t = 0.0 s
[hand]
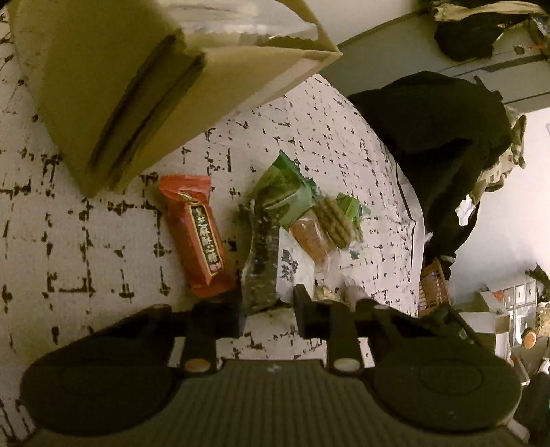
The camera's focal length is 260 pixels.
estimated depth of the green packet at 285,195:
15.9 centimeters.
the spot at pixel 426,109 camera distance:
42.9 centimeters.
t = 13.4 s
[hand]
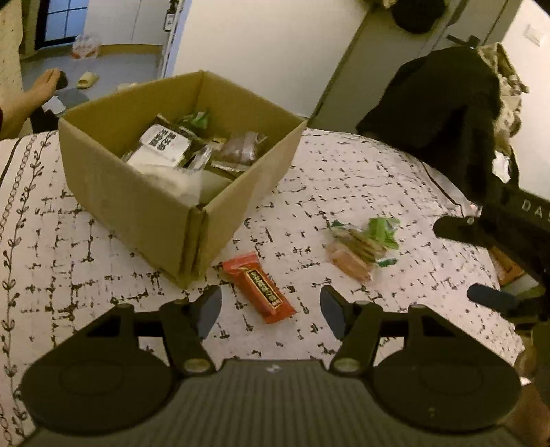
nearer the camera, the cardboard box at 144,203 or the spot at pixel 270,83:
The cardboard box at 144,203.
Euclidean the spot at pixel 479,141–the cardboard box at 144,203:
64.5 centimeters.
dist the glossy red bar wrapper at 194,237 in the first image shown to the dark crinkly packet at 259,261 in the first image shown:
3.7 centimeters.
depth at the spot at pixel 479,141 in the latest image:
41.5 centimeters.
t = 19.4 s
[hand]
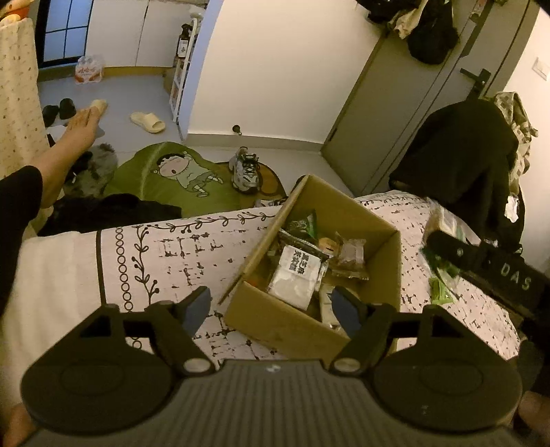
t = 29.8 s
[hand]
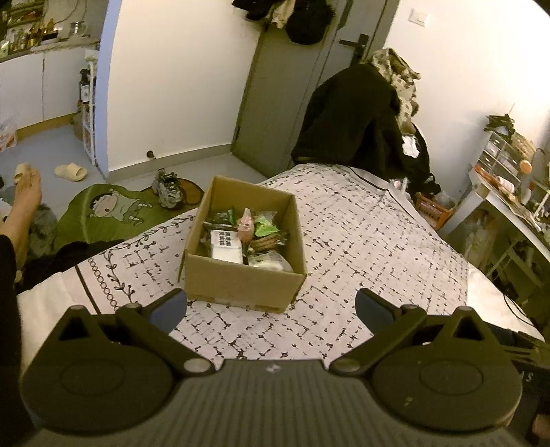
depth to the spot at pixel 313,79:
117.9 centimeters.
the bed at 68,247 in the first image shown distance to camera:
8.3 centimeters.
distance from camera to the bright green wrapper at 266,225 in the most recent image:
39.9 centimeters.
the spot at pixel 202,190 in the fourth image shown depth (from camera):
131.7 centimeters.
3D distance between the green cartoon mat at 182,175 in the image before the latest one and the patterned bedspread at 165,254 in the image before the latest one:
82.5 centimeters.
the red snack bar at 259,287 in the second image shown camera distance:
19.7 centimeters.
